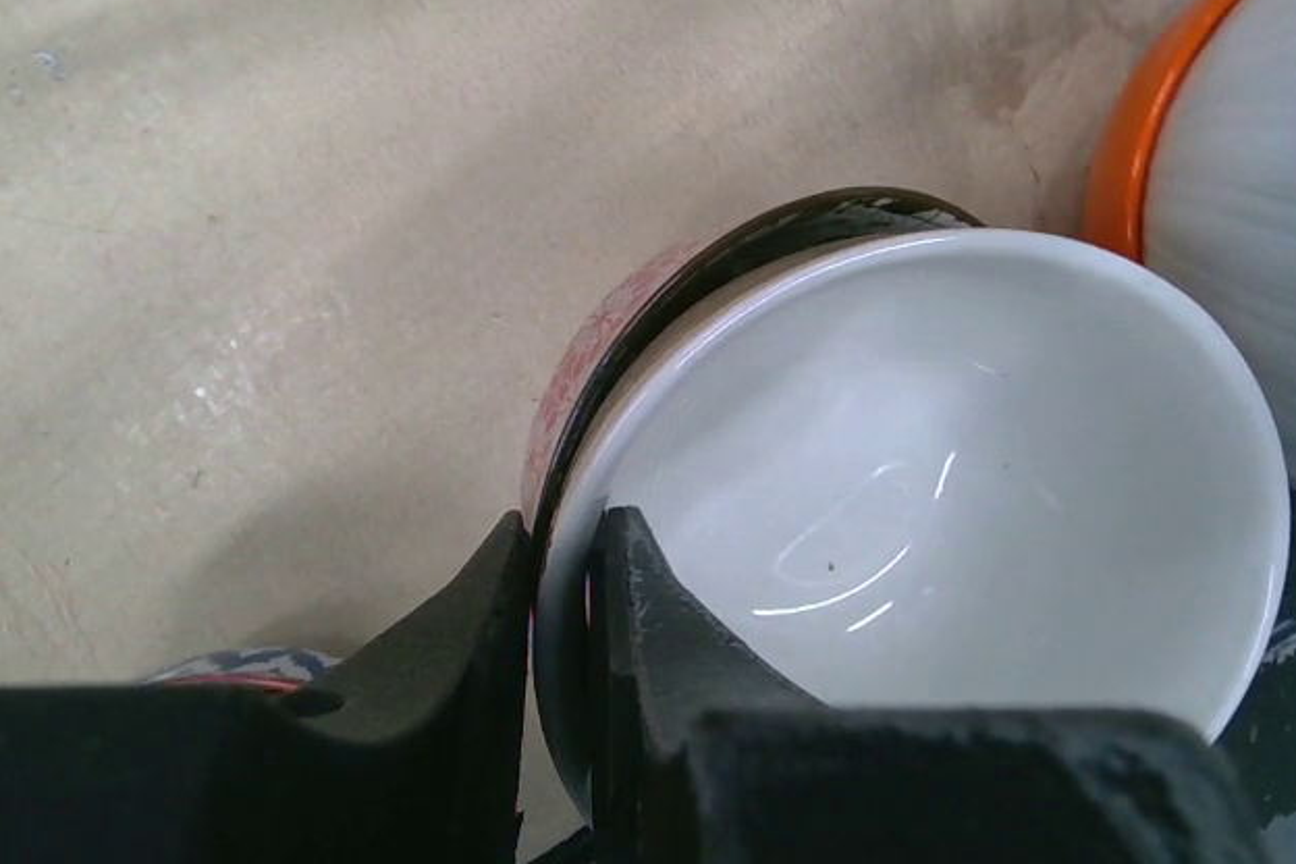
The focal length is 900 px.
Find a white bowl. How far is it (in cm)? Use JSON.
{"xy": [939, 447], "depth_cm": 16.8}
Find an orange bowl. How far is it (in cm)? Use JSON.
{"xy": [1141, 106], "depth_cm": 16.7}
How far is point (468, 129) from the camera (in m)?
0.206
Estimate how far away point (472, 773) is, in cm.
7.7
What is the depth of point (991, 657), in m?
0.164
